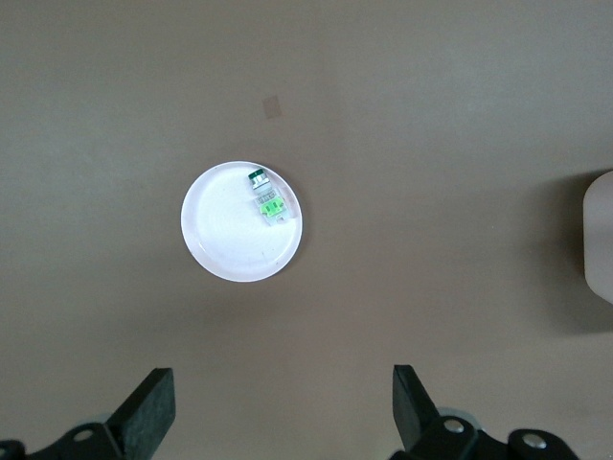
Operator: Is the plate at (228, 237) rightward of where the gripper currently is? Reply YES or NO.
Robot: NO.
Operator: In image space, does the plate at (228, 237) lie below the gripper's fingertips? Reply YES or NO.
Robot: NO.
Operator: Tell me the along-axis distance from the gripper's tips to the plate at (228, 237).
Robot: 42.1 cm.
